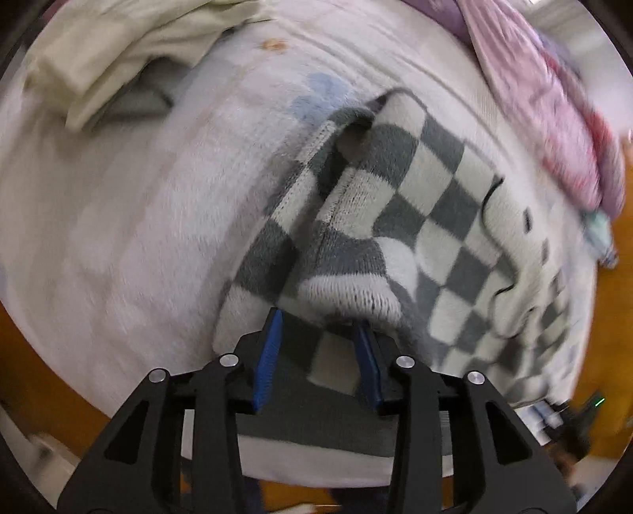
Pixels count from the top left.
<question>Please report the distance between the lens and the surface at (295, 230).</question>
<answer>153mm</answer>
<question>Length of the straight line joining the surface at (108, 237) and the surface at (338, 199)?</question>
<answer>174mm</answer>
<question>Could you estimate how far the surface at (304, 89) is from the camera?</question>
<answer>188mm</answer>
<question>Range to the surface at (338, 199)?</question>
<answer>146mm</answer>
